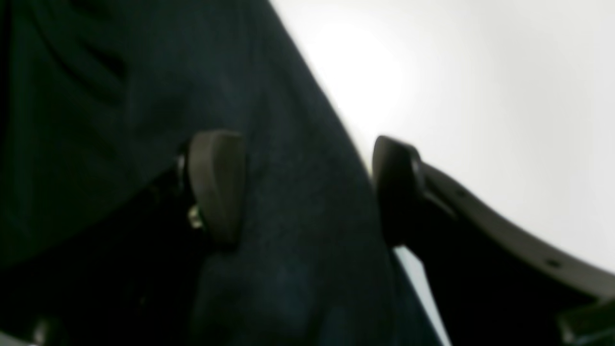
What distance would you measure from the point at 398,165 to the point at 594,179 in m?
0.097

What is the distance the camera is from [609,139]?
0.112 m

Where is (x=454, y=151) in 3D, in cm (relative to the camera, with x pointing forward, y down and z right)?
(11.6, -1.0, 6.5)

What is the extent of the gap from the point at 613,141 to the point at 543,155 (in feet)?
0.103

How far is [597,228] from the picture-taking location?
10.8 cm

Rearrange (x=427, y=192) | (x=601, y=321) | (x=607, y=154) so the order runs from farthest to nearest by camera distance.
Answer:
(x=607, y=154) → (x=427, y=192) → (x=601, y=321)

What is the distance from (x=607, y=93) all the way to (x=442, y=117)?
7.4 centimetres

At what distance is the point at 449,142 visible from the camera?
0.117 m

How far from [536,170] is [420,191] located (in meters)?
0.077

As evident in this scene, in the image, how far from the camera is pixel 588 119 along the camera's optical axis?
0.114 meters

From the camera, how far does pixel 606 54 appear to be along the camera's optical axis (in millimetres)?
118

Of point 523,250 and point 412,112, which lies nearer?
point 523,250

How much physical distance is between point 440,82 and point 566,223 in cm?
7.9

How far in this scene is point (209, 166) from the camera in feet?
0.259

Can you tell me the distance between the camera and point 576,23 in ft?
0.398

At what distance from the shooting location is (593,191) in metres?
0.110

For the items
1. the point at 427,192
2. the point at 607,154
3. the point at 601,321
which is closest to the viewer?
the point at 601,321

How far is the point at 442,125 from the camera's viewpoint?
0.118 metres

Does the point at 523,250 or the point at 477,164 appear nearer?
the point at 523,250

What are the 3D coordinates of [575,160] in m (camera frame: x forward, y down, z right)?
(0.112, -0.006, 0.115)

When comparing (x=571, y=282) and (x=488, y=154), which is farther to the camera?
(x=488, y=154)

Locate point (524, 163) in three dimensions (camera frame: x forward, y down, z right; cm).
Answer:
(11.4, -0.4, 9.4)

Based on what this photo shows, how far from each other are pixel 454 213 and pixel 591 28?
0.136 meters
